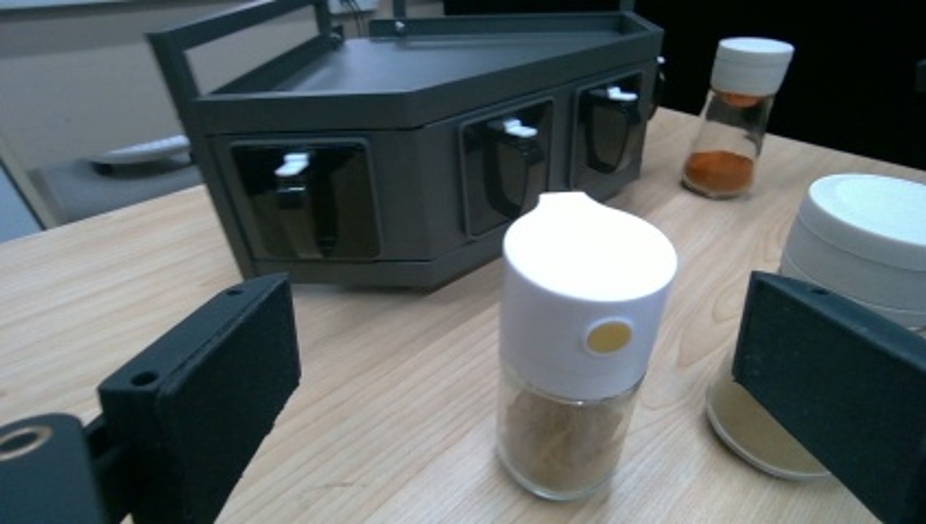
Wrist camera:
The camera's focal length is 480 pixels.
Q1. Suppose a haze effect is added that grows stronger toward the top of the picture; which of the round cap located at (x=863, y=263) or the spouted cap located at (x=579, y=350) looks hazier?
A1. the round cap

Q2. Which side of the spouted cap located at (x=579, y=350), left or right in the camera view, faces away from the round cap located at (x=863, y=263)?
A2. left

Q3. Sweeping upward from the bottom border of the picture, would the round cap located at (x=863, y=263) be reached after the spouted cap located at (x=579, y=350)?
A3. yes

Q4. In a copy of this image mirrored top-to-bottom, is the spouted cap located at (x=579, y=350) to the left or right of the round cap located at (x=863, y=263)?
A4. left

